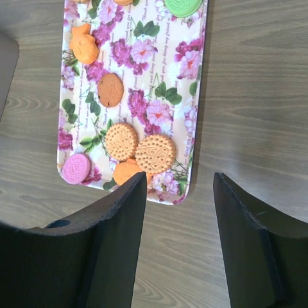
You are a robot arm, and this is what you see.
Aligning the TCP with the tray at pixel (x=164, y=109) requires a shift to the left.
